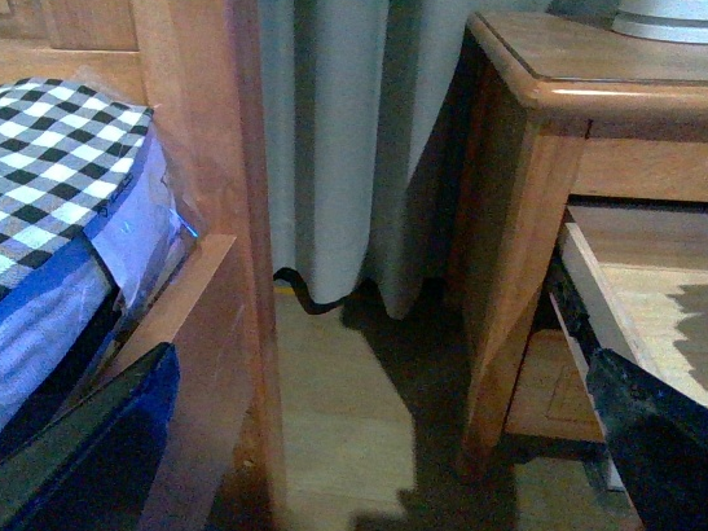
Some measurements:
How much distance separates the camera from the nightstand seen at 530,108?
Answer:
Its depth is about 15.1 inches.
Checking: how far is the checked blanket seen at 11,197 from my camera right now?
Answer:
I'd say 8.5 inches.
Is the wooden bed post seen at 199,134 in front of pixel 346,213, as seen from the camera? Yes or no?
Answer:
yes
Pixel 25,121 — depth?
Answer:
10.5 inches or so.
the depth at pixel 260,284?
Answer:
I'd say 16.5 inches.
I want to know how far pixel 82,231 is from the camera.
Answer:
The depth is 8.6 inches.
